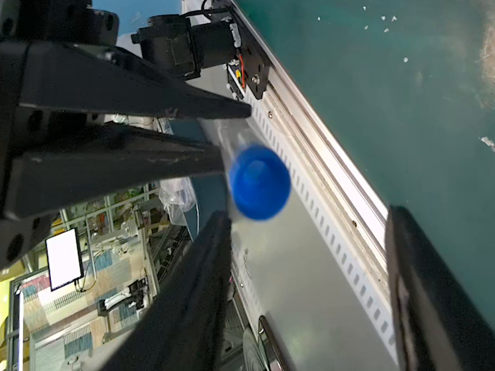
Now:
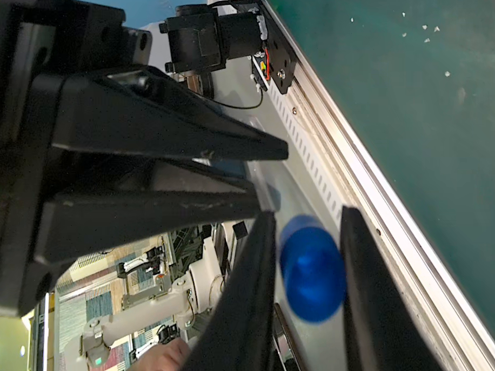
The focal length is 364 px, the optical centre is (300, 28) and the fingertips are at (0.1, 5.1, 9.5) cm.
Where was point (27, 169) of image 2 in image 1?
out of view
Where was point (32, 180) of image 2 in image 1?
[1, 137]
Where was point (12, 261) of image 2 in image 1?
out of view
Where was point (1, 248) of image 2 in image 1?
out of view
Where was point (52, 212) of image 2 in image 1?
[20, 168]
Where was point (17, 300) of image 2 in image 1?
out of view
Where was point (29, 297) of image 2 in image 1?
[0, 255]
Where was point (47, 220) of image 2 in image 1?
[16, 176]
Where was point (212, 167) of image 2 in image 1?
[180, 137]
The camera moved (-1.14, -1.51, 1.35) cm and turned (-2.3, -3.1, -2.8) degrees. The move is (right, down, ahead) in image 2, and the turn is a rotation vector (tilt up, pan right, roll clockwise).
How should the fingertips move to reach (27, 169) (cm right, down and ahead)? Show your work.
In image 1: out of view, so can't triangulate
Estimated depth ≈ 10.8 cm
Right of the camera ≈ -8.1 cm
Down from the camera ≈ 3.9 cm
Offset = (right, down, depth) − fingertips = (-8.1, 3.9, 10.8) − (0.1, 5.1, 9.5) = (-8.2, -1.2, 1.3) cm
Is that point where the fingertips would close? no
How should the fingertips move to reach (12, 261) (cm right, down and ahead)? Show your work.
In image 1: out of view, so can't triangulate
Estimated depth ≈ 10.7 cm
Right of the camera ≈ -8.5 cm
Down from the camera ≈ 6.4 cm
Offset = (right, down, depth) − fingertips = (-8.5, 6.4, 10.7) − (0.1, 5.1, 9.5) = (-8.6, 1.3, 1.2) cm
Is that point where the fingertips would close? no
